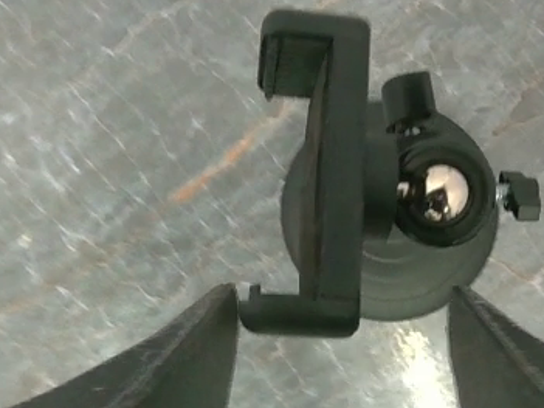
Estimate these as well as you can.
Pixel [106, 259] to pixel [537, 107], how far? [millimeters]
Pixel [106, 259] and pixel [537, 107] sit about 242 millimeters from each other.
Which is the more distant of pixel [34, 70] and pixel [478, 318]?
Comparing pixel [478, 318] and pixel [34, 70], the more distant object is pixel [34, 70].
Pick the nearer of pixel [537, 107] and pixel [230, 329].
Comparing pixel [537, 107] and pixel [230, 329], the smaller distance from the camera belongs to pixel [230, 329].
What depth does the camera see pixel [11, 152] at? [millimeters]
In this image, the depth of pixel [11, 152] is roughly 341 millimeters.
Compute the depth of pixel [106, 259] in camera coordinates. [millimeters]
The range from the camera to pixel [106, 259] is 332 millimeters.
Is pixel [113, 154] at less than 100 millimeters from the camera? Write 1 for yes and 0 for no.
0
